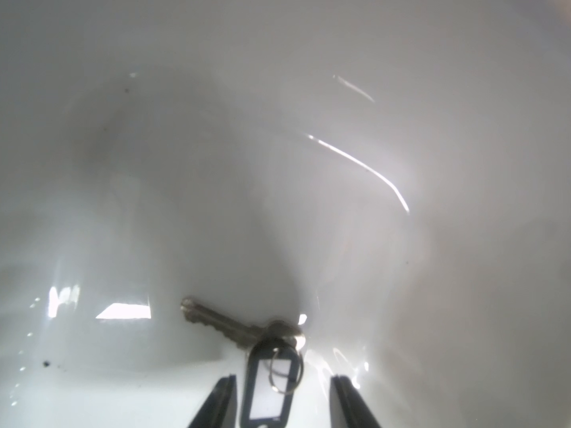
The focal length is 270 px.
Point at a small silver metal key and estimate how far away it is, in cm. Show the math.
Position in the image: (245, 336)
Edges: (184, 314), (296, 343)
Size in pixels = √((296 − 184)² + (343 − 314)²) = 116 px
True size ≈ 4.8 cm
Depth = focal length × true size / size in pixels = 270 × 4.8 / 116 = 11.2 cm
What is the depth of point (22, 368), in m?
0.09
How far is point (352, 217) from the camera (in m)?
0.11
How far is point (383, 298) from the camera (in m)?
0.12
